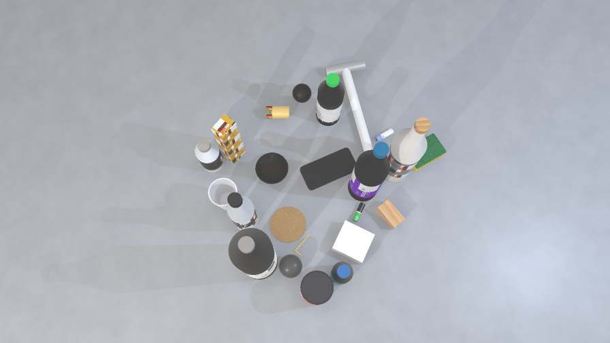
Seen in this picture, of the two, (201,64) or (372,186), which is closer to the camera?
(372,186)

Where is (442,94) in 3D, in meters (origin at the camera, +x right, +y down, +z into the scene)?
(0.377, -0.211, 1.301)

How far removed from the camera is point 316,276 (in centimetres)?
105.1

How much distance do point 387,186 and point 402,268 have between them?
211 millimetres

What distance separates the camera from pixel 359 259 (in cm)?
113.7

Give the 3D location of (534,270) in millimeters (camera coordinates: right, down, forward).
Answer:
(567, 244, 1168)

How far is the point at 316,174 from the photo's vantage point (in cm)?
122.4

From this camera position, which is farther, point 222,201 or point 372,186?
point 222,201

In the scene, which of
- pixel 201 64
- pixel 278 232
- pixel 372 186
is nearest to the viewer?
pixel 372 186

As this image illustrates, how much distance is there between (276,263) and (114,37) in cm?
79.5

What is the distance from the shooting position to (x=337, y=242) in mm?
1148

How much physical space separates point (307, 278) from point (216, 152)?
371mm

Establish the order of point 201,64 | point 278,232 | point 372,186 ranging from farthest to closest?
point 201,64 → point 278,232 → point 372,186

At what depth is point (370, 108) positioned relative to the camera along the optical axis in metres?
1.288

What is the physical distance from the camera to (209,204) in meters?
1.208

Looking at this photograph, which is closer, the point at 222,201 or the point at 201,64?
the point at 222,201

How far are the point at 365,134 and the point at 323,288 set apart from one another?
421 millimetres

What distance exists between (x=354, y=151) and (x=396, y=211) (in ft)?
0.650

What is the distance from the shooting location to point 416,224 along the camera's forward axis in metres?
1.198

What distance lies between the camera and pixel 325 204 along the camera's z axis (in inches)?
47.65

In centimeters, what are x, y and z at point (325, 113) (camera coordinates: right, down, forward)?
(5.1, -14.6, 120.0)

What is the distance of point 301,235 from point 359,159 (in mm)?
269

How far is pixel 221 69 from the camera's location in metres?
1.317
